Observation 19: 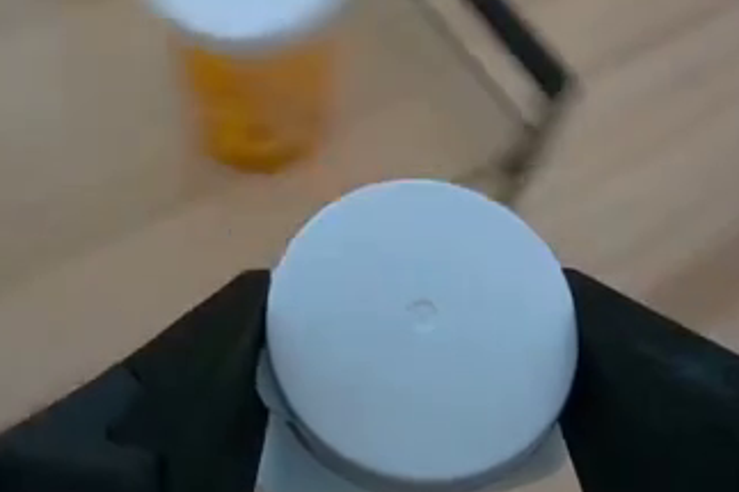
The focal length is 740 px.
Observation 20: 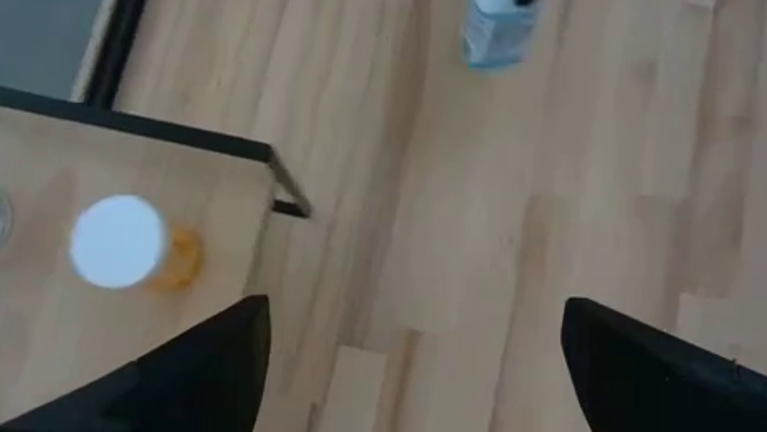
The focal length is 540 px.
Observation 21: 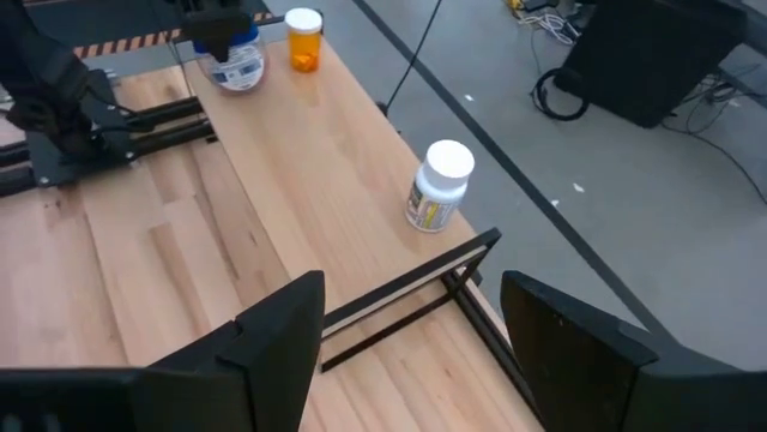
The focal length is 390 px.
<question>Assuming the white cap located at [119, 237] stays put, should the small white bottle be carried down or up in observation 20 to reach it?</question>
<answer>down</answer>
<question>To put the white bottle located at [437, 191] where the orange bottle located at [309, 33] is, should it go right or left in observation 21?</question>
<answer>left</answer>
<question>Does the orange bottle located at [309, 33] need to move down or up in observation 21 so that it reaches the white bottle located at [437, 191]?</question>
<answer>down</answer>
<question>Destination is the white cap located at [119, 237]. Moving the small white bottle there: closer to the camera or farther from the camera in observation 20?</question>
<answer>closer</answer>
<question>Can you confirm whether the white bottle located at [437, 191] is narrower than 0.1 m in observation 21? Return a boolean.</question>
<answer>true</answer>
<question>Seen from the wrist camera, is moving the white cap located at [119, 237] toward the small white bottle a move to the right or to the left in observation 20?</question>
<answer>right</answer>
